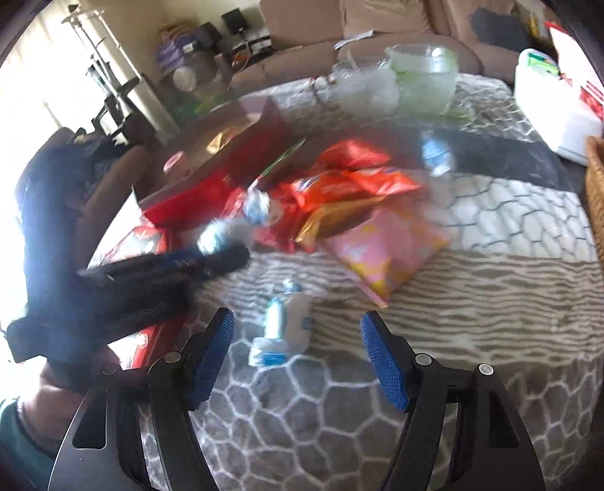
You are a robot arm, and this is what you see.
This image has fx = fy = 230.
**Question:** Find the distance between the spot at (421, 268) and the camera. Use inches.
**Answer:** 6.2 inches.

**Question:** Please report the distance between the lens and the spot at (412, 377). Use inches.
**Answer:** 2.6 inches.

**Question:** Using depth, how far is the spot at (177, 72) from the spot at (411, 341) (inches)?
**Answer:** 83.7 inches.

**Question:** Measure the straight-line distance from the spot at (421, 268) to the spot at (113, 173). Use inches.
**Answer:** 45.8 inches.

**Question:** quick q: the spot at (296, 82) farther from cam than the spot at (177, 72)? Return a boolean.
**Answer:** False

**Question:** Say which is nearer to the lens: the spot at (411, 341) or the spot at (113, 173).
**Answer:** The spot at (411, 341).

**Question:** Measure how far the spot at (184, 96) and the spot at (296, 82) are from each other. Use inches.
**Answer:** 61.0 inches.

